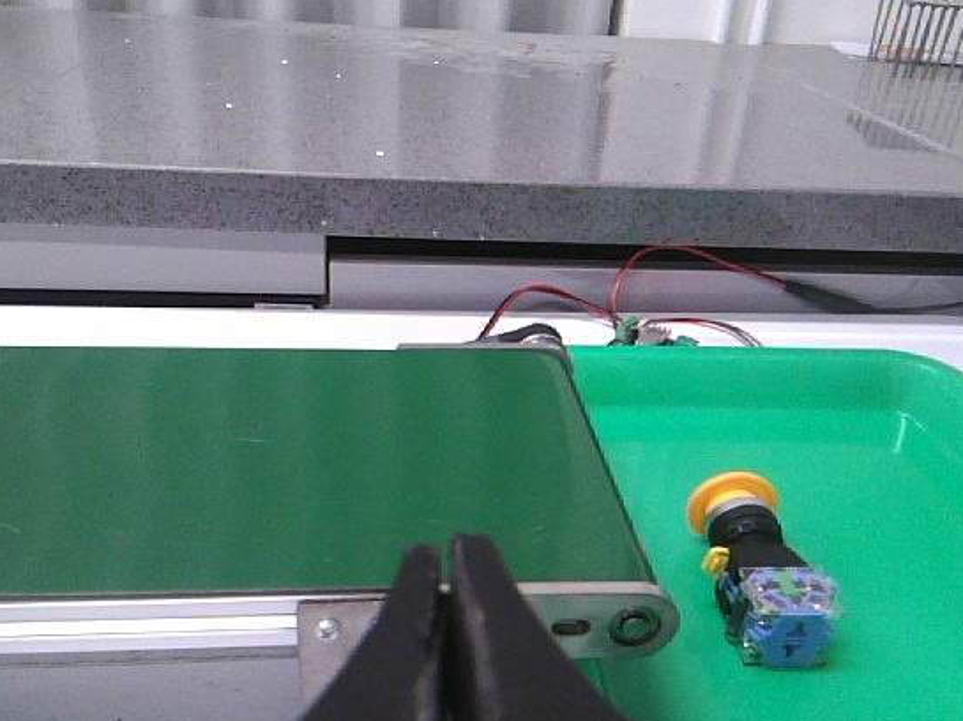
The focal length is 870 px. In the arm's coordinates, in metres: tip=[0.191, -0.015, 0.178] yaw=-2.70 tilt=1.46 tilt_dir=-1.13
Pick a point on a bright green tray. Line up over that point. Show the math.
Bright green tray: at (907, 447)
Spot straight below the gripper: below the picture
Error right in the picture ≈ 0.238 m
Error up in the picture ≈ 0.304 m
Picture right, in the arm's axes = (cos(yaw), sin(yaw)) = (cos(-2.70), sin(-2.70)) = (-0.904, -0.427)
Picture up, in the arm's axes = (-sin(yaw), cos(yaw)) = (0.427, -0.904)
Move = error right × picture right + error up × picture up = 0.238 × (-0.904, -0.427) + 0.304 × (0.427, -0.904) = (-0.085, -0.376) m
Goal = tip + move = (0.191, -0.015) + (-0.085, -0.376) = (0.106, -0.391) m
Length of the move = √((-0.085)² + (-0.376)²) = 0.385 m
Already lined up (within 0.02 m)? 0.385 ≥ 0.02, so no
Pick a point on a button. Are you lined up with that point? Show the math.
Button: at (760, 571)
Spot straight below the gripper: below the picture
Error right in the picture ≈ 0.114 m
Error up in the picture ≈ 0.169 m
Picture right, in the arm's axes = (cos(yaw), sin(yaw)) = (cos(-2.70), sin(-2.70)) = (-0.904, -0.427)
Picture up, in the arm's axes = (-sin(yaw), cos(yaw)) = (0.427, -0.904)
Move = error right × picture right + error up × picture up = 0.114 × (-0.904, -0.427) + 0.169 × (0.427, -0.904) = (-0.031, -0.201) m
Goal = tip + move = (0.191, -0.015) + (-0.031, -0.201) = (0.160, -0.216) m
Length of the move = √((-0.031)² + (-0.201)²) = 0.203 m
Lined up (within 0.02 m)? 0.203 ≥ 0.02, so no
